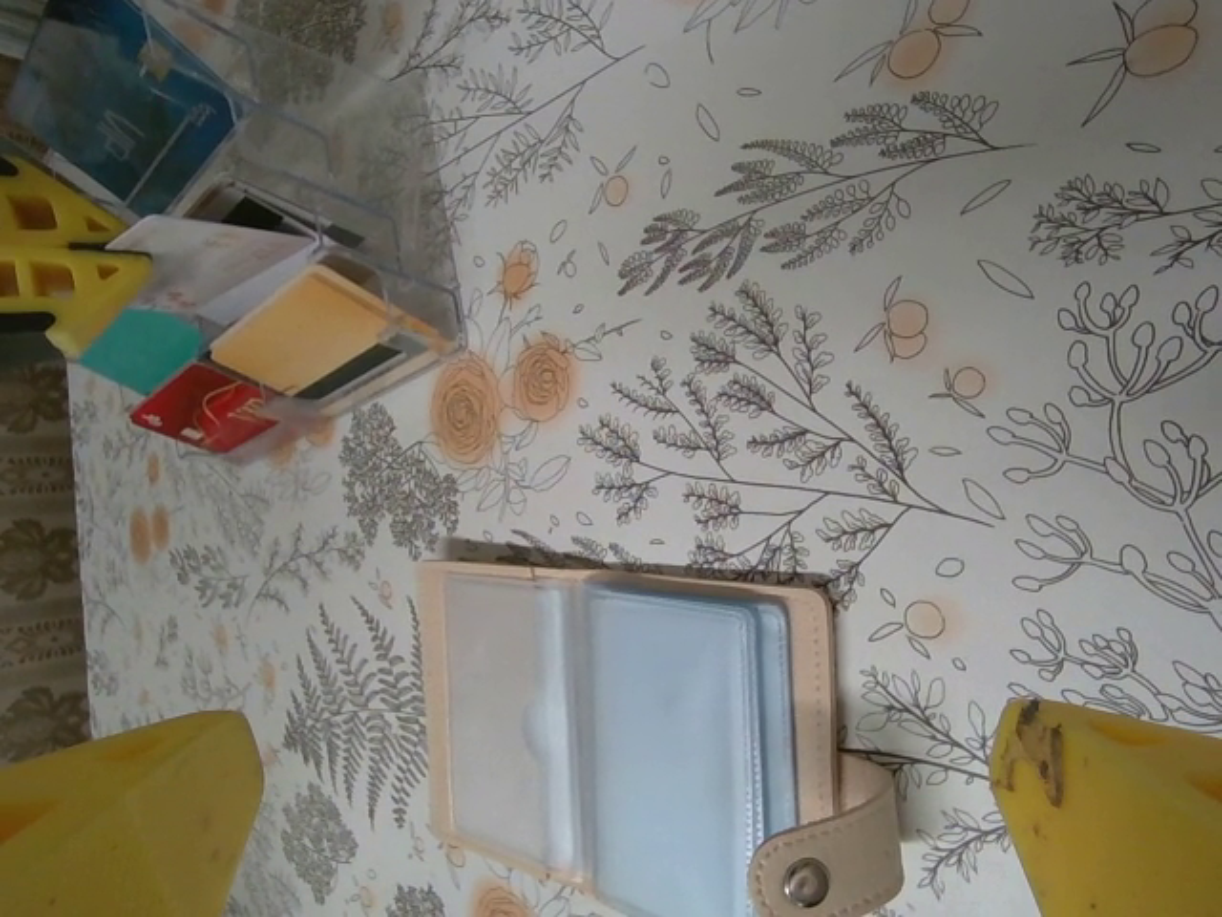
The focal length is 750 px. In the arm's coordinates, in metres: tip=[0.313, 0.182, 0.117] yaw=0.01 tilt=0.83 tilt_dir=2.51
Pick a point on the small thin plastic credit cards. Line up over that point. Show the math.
Small thin plastic credit cards: at (306, 329)
Going straight down, the gripper lands at: (918, 611)
Gap right in the picture ≈ -0.190 m
Gap up in the picture ≈ 0.086 m
Picture right, in the arm's axes = (cos(yaw), sin(yaw)) = (cos(0.01), sin(0.01)) = (1.000, 0.010)
Picture up, in the arm's axes = (-sin(yaw), cos(yaw)) = (-0.010, 1.000)
Move = gap right × picture right + gap up × picture up = -0.190 × (1.000, 0.010) + 0.086 × (-0.010, 1.000) = (-0.191, 0.084) m
Goal = tip + move = (0.313, 0.182) + (-0.191, 0.084) = (0.122, 0.266) m
Length of the move = √((-0.191)² + 0.084²) = 0.209 m
Already lined up (within 0.02 m)? 0.209 ≥ 0.02, so no
